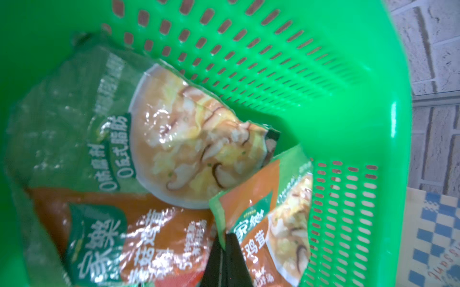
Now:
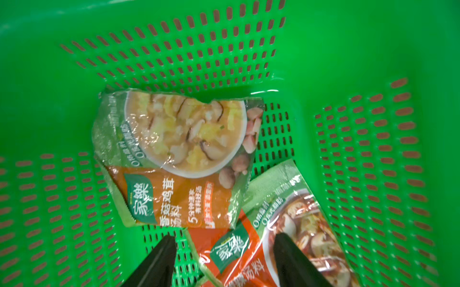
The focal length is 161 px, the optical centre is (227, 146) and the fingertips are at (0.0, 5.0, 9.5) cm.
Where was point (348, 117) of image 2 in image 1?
[326, 173]
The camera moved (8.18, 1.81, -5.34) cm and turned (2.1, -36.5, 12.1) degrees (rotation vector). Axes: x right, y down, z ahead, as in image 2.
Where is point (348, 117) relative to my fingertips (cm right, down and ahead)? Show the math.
In image 1: (326, 173)
Lens distortion: small
With the camera's turn undone = (326, 173) rotated by (-2.1, 36.5, -12.1) degrees = (644, 148)
Disparity in x = 644 - 348 = 296 px
Pixels from centre = 644 - 227 = 417 px
Depth = (focal length · move right - pixels from centre · move ahead) / disparity = (161 · 8.18 - 417 · (-5.34)) / 296 = (1316.98 - (-2226.78)) / 296 = 3543.76 / 296 = 12.0 cm
Right of the camera ≈ 9.1 cm
Down from the camera ≈ -2.0 cm
From the fingertips = (right, down, depth) - fingertips = (9.1, -2.0, 12.0) - (0.0, 5.0, 9.5) = (9.1, -7.0, 2.5) cm
Between the fingers? no
